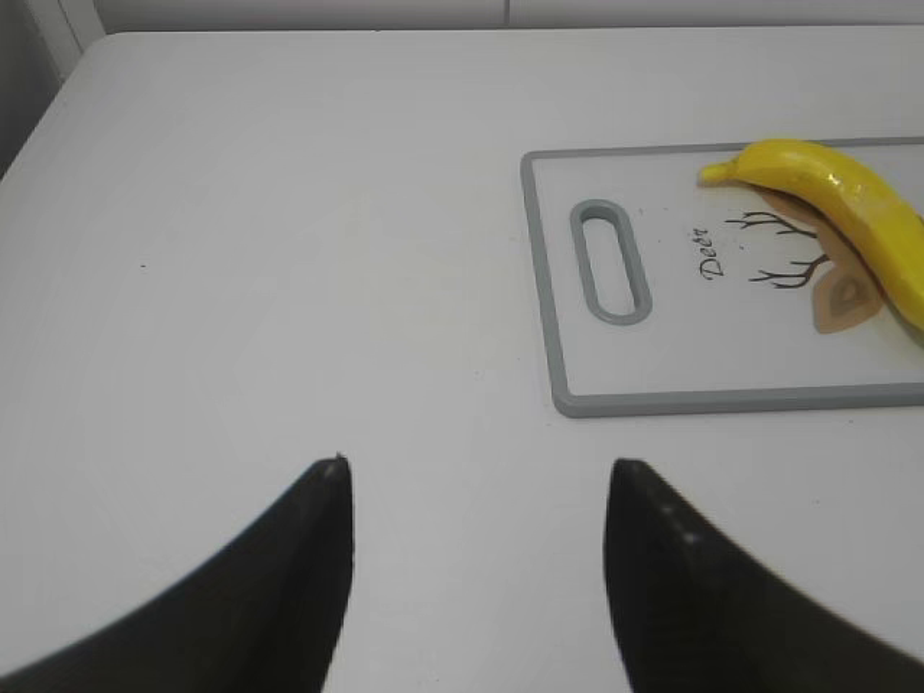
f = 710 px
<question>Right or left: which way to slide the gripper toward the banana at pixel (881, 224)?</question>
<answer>The answer is right.</answer>
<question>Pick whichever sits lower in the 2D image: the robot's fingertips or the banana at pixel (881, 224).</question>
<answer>In the 2D image, the robot's fingertips appear lower than the banana at pixel (881, 224).</answer>
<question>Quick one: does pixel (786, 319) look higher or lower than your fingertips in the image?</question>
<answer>In the image, pixel (786, 319) appears higher than the fingertips.</answer>
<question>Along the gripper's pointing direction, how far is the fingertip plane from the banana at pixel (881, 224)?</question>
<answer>Approx. 0.331 meters.</answer>
